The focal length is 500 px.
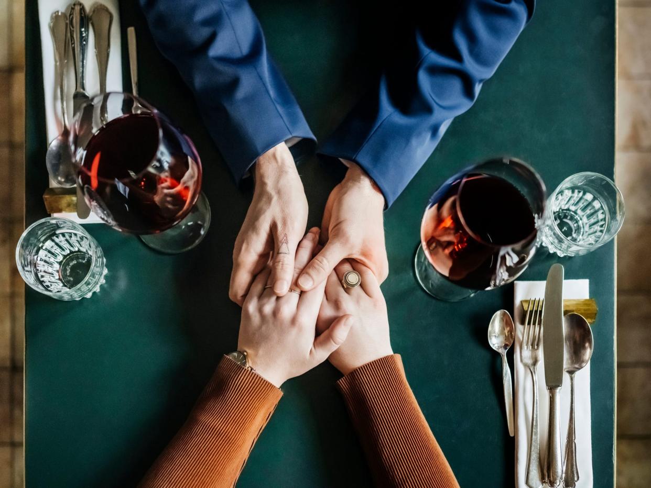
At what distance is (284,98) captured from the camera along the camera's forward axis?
2.19 feet

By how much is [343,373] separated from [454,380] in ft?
0.48

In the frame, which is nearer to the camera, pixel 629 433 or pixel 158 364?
pixel 158 364

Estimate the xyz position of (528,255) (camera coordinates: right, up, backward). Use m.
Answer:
(0.20, -0.01, -0.51)

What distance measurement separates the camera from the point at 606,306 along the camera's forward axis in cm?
68

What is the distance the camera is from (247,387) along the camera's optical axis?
622mm

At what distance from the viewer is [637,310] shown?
4.24 ft

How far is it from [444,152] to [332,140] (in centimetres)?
16

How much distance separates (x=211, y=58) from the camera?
64 centimetres

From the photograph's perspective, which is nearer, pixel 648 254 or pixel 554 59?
pixel 554 59

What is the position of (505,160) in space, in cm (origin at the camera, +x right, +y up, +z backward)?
(19, 9, -54)

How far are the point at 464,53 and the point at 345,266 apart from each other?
12.3 inches

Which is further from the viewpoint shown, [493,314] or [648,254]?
[648,254]

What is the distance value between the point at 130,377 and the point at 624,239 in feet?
4.04

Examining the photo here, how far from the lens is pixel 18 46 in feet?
4.31

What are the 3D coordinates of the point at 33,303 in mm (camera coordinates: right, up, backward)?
(-376, -77, -651)

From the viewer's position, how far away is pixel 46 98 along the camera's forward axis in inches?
26.5

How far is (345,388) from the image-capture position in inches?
24.9

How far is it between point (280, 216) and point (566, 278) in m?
0.39

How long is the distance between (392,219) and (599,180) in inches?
10.9

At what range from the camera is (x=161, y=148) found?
19.7 inches
